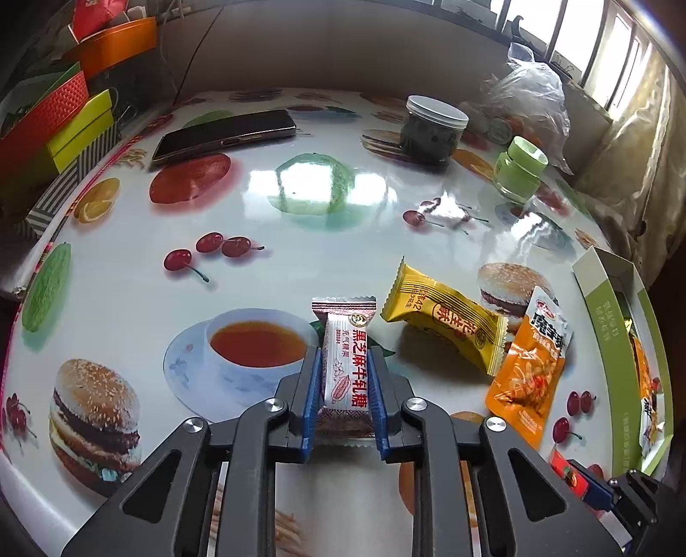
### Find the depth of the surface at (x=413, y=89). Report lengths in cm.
38.7

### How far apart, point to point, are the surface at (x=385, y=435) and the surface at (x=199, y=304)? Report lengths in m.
0.121

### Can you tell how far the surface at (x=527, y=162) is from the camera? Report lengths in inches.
8.0

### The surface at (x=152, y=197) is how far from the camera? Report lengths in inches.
7.1

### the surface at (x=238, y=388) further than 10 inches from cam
No.

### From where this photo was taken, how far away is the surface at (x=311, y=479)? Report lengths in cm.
9.6

